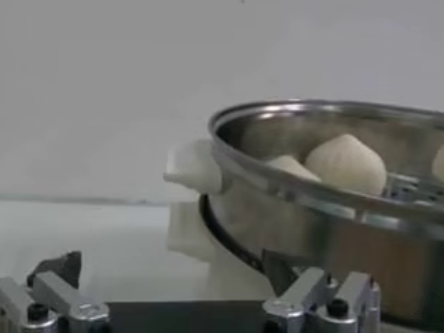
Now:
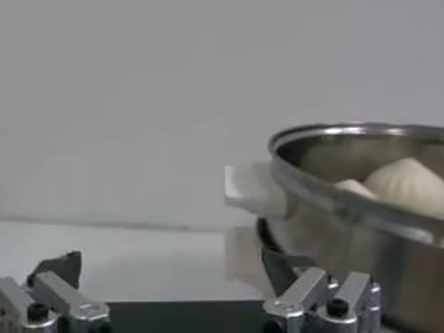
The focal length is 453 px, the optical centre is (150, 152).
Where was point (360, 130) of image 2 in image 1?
[299, 106]
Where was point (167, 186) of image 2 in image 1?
[125, 161]
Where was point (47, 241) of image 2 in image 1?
[6, 217]
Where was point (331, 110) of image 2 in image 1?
[284, 87]
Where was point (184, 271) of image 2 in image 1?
[140, 244]
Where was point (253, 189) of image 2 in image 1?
[192, 166]
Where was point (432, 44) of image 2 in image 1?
[379, 23]
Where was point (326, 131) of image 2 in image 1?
[266, 108]
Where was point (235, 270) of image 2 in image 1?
[177, 242]
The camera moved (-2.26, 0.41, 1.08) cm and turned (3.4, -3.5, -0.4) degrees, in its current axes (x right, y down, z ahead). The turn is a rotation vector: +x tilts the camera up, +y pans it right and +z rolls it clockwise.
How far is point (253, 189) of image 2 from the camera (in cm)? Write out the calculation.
Same point in image 1: (192, 166)
Lens distortion: small
With the camera's turn undone = (192, 166) rotated by (-3.4, 3.5, 0.4) degrees = (220, 194)
Parallax in x = 220 - 253 = -33 px
Pixels from centre = 220 - 150 = 70 px
Depth = (focal length * move right - pixels from centre * move ahead) / parallax = (453 * (-2.26) - 70 * 1.08) / (-33) = (-1023.78 - 75.6) / (-33) = -1099.38 / (-33) = 33.3 cm
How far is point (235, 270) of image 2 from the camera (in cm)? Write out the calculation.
Same point in image 1: (177, 242)
Lens distortion: small
With the camera's turn undone = (177, 242) rotated by (-3.4, 3.5, 0.4) degrees = (205, 271)
Parallax in x = 205 - 235 = -30 px
Pixels from centre = 205 - 150 = 55 px
Depth = (focal length * move right - pixels from centre * move ahead) / parallax = (453 * (-2.26) - 55 * 1.08) / (-30) = (-1023.78 - 59.4) / (-30) = -1083.18 / (-30) = 36.1 cm
